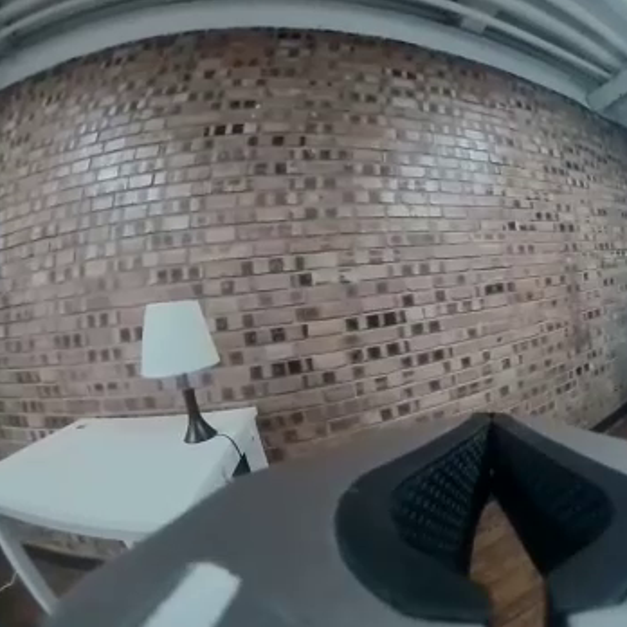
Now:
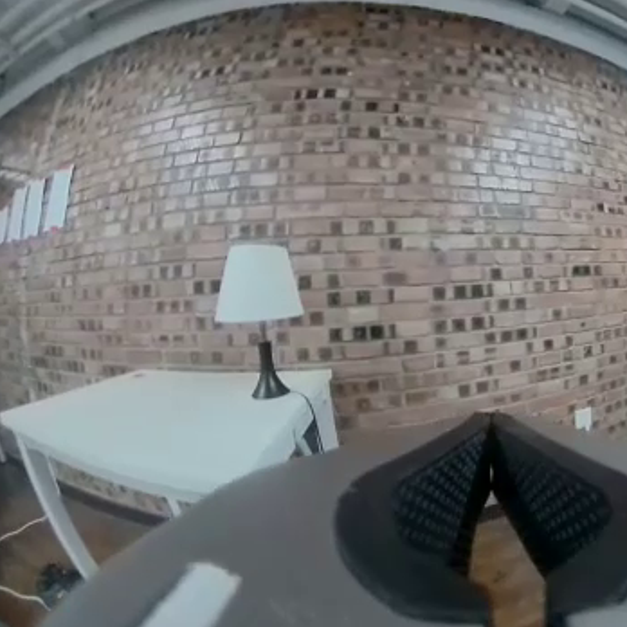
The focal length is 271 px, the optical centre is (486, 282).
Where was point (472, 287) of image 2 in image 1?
[385, 315]
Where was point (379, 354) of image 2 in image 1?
[299, 387]
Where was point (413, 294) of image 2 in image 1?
[327, 327]
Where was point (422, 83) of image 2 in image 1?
[329, 113]
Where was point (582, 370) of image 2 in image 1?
[502, 381]
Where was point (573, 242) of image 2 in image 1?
[485, 262]
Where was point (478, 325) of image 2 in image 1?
[393, 351]
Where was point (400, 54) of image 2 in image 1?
[309, 83]
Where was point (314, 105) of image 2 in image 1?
[222, 142]
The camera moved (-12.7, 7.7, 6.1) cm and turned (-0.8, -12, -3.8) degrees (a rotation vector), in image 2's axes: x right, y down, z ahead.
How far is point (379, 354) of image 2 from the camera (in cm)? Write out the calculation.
Match in image 1: (299, 387)
Lens distortion: too large to triangulate
Estimated depth ≈ 87.5 cm
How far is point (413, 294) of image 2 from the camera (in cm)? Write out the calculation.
Match in image 1: (327, 327)
Lens distortion: too large to triangulate
Estimated depth ≈ 92.6 cm
